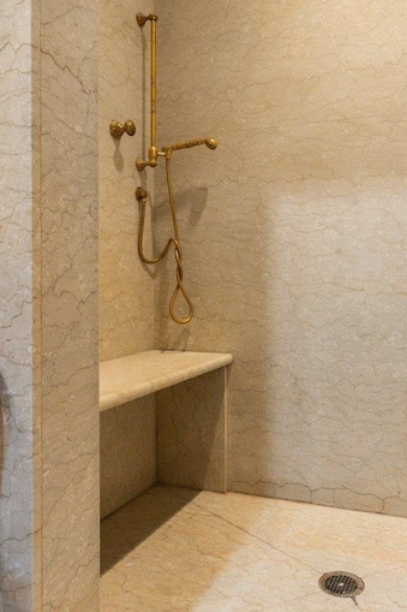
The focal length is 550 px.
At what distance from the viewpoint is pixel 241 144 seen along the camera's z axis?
2.28m

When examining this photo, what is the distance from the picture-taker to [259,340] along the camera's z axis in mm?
2299

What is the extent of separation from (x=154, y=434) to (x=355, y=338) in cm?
102

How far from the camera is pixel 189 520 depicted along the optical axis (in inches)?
85.6

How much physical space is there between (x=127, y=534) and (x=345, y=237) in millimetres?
1376

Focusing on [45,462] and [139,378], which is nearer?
[45,462]

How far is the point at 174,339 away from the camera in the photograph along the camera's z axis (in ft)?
8.20

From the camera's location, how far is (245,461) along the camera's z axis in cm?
236

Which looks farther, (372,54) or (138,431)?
(138,431)

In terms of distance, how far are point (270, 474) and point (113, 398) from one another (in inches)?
38.9

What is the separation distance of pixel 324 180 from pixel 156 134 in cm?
80

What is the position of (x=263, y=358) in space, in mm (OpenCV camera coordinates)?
(258, 219, 2296)

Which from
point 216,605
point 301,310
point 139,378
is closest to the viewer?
point 216,605

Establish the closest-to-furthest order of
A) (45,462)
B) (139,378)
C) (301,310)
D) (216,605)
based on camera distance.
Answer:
(45,462) → (216,605) → (139,378) → (301,310)

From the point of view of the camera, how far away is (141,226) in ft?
7.95

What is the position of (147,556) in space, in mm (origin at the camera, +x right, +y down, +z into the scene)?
(-179, 832, 1910)

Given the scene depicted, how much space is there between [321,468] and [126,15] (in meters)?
2.02

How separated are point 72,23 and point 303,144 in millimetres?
1243

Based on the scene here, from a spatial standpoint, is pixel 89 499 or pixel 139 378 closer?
pixel 89 499

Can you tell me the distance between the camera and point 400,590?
160cm

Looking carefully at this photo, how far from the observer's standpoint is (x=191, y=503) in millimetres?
2331

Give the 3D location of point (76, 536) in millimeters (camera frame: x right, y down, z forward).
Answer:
(-251, 464, 1171)

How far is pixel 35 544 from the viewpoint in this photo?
3.54 feet
